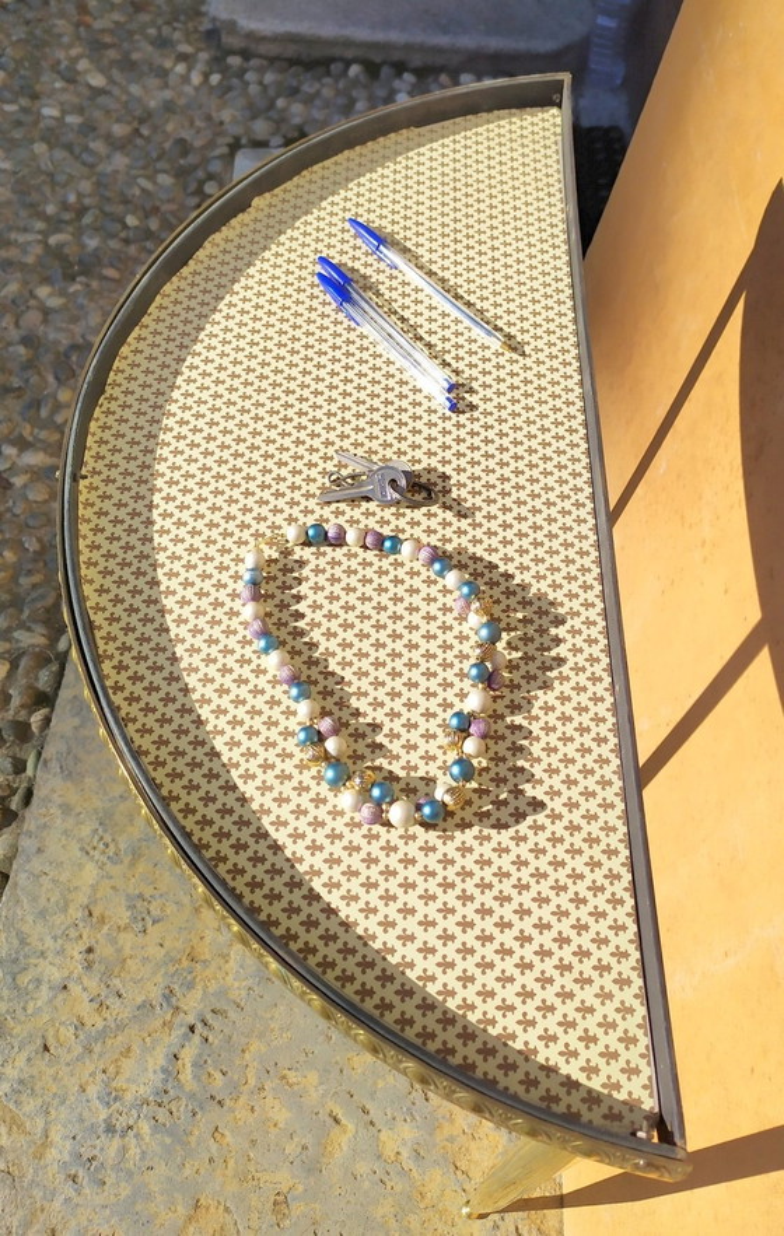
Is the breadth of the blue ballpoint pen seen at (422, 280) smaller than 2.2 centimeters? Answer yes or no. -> yes
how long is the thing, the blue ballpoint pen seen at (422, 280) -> about 15 centimeters
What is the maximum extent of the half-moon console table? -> about 69 centimeters
